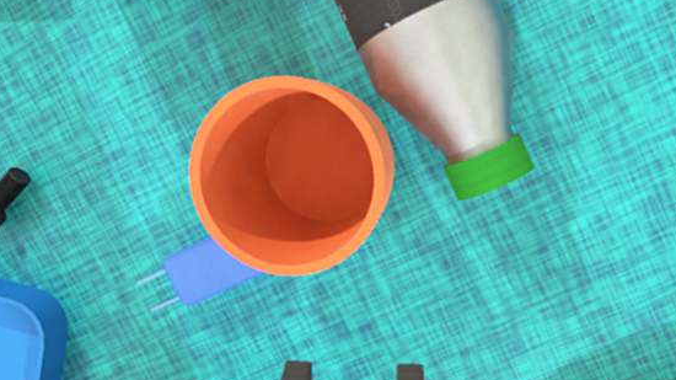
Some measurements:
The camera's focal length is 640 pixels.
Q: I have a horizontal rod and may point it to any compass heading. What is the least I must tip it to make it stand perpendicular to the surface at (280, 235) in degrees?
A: 4 deg
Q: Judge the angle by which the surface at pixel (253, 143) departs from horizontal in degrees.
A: 83 deg
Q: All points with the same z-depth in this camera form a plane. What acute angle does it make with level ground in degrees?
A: 14 deg
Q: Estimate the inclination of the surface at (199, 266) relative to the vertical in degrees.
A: 90 deg
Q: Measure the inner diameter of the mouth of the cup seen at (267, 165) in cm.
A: 5.8 centimetres
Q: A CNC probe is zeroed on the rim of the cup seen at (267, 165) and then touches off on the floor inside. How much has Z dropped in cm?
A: 5.7 centimetres
